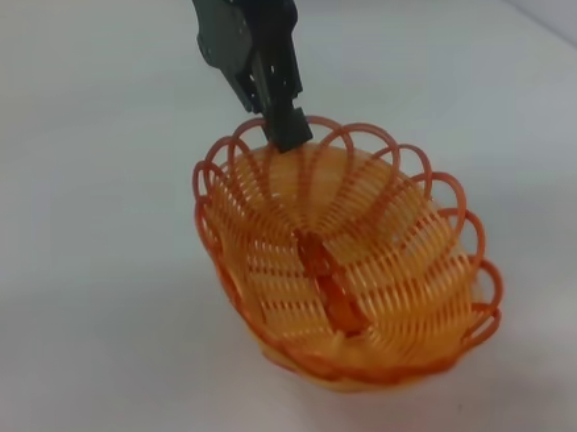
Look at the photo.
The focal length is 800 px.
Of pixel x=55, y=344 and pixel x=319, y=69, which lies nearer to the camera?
pixel x=55, y=344
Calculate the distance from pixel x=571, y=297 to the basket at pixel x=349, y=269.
12 centimeters
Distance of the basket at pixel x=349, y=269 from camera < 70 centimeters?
yes
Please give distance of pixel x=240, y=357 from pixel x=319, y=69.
33 centimeters
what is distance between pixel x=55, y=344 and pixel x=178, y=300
7 centimeters
